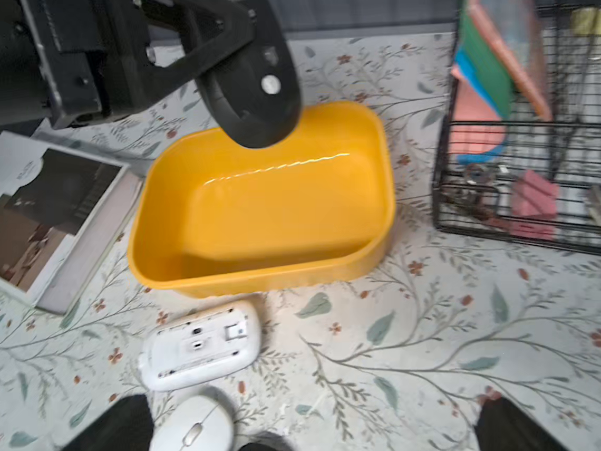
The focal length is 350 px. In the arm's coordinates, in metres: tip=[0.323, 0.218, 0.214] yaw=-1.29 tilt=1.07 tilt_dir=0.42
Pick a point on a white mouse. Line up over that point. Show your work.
White mouse: pixel (193, 440)
Where the gripper would land: (389, 450)
Offset right in the picture ≈ -0.147 m
Offset up in the picture ≈ 0.006 m
Picture right, in the arm's axes = (cos(yaw), sin(yaw)) = (cos(-1.29), sin(-1.29)) = (0.277, -0.961)
Picture up, in the arm's axes = (-sin(yaw), cos(yaw)) = (0.961, 0.277)
Move = offset right × picture right + offset up × picture up = -0.147 × (0.277, -0.961) + 0.006 × (0.961, 0.277) = (-0.035, 0.143) m
Target = tip + move = (0.323, 0.218) + (-0.035, 0.143) = (0.288, 0.361) m
Length of the move = √((-0.035)² + 0.143²) = 0.147 m
Lined up to begin with (within 0.02 m)? 0.147 ≥ 0.02, so no
